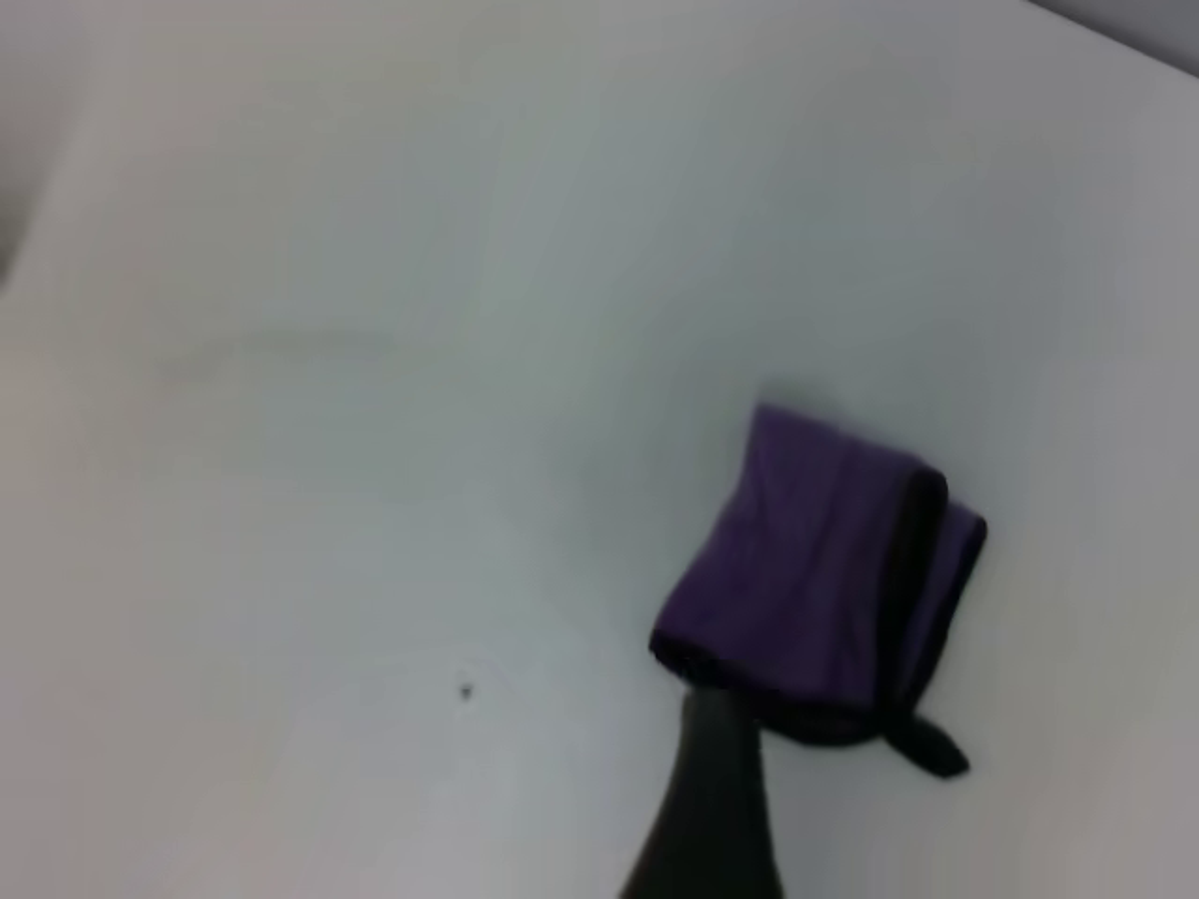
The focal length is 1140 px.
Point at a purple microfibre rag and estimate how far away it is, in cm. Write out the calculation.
Pixel: (814, 607)
Edges: (796, 739), (900, 452)
Size in the image = sqrt((900 - 796)**2 + (739 - 452)**2) = 305 px
True size ~ 11.8 cm
Distance = focal length * true size / size in the image = 1140 * 11.8 / 305 = 44.1 cm
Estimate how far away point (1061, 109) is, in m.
0.438
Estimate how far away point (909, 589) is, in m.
0.436
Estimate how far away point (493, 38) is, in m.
0.432
